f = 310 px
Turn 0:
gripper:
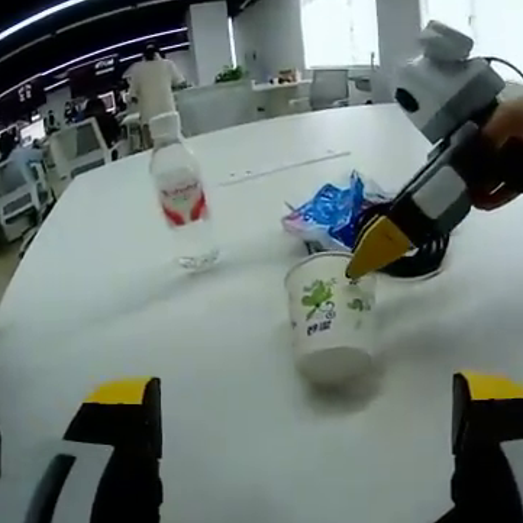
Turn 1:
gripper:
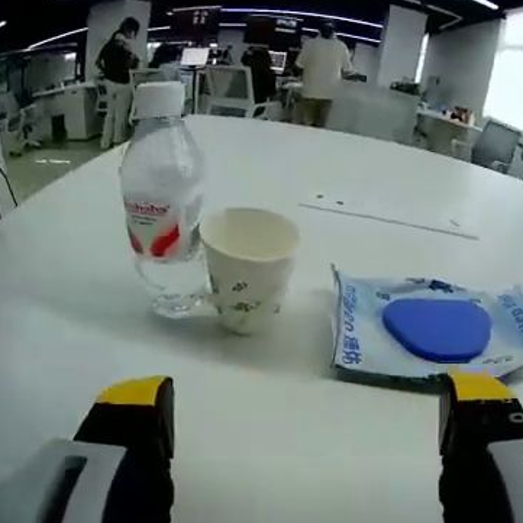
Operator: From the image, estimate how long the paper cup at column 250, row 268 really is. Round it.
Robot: 9 cm
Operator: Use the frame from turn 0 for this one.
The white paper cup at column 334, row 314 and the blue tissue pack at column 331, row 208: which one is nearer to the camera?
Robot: the white paper cup
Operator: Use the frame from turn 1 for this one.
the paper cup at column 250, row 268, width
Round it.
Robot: 6 cm
